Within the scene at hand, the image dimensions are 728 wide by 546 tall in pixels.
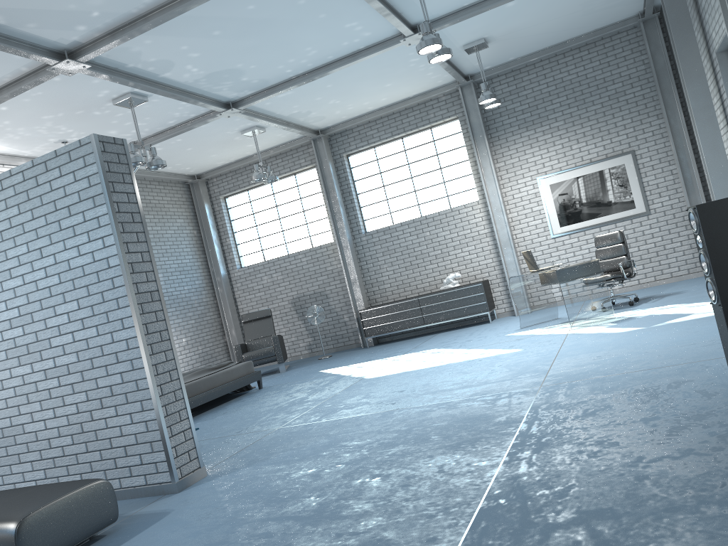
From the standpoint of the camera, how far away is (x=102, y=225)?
14.2 feet

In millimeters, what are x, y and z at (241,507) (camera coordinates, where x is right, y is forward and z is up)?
(-691, 3554, -1324)

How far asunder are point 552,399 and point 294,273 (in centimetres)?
825

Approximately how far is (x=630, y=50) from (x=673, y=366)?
6.86m

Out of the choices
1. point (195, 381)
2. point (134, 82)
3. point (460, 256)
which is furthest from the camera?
point (460, 256)

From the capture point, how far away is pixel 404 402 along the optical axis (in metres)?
5.41

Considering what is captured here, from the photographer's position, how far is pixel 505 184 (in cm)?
1044

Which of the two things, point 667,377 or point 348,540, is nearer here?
point 348,540

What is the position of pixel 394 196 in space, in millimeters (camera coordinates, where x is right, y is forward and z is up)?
(547, 11404, 1382)

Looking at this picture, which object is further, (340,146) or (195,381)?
(340,146)

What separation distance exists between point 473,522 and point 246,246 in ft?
34.7

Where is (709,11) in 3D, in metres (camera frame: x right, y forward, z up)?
(3.33, 6.08, 2.52)

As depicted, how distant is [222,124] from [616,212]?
625 cm

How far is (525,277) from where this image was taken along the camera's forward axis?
8576mm

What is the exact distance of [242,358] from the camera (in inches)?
411

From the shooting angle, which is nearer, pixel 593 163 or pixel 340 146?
pixel 593 163

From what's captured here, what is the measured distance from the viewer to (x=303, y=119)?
1045 centimetres

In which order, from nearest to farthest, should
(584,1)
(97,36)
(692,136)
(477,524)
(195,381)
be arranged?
(477,524), (97,36), (195,381), (584,1), (692,136)

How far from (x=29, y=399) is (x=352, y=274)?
711cm

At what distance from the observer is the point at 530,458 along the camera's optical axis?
3.19 metres

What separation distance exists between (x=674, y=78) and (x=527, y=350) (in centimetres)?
547

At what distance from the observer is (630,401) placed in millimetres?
3774

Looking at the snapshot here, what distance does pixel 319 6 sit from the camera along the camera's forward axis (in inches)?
259
